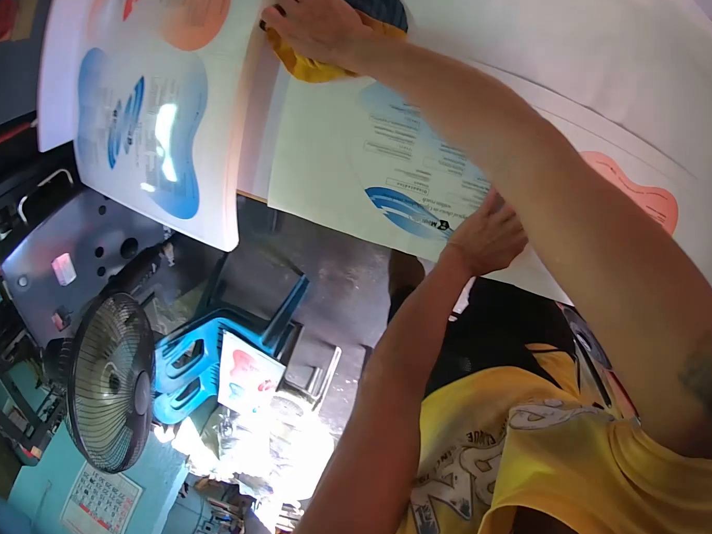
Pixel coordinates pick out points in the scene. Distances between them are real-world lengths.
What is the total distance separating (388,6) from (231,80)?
245 millimetres

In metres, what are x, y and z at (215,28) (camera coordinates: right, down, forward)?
(-0.220, -0.336, 0.334)

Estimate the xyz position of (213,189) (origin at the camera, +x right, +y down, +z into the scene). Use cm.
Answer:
(-24.0, -12.3, 48.1)

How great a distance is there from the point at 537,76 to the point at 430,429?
475 millimetres

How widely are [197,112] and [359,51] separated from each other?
287mm

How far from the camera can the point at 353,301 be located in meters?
1.604

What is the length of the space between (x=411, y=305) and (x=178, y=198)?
0.460 meters

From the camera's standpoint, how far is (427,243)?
0.492m

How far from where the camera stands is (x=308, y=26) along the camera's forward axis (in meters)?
0.296

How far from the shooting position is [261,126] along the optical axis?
1.468ft

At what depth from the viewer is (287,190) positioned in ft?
1.634

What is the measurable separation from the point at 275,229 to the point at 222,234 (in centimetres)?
93.3

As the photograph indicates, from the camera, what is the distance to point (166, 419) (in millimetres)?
1391

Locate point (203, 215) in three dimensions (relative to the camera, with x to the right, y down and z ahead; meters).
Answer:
(-0.275, -0.086, 0.521)

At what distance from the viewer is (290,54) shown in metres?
0.372

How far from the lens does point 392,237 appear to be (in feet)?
1.631

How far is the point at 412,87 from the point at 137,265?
35.96 inches

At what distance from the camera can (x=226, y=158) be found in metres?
0.448
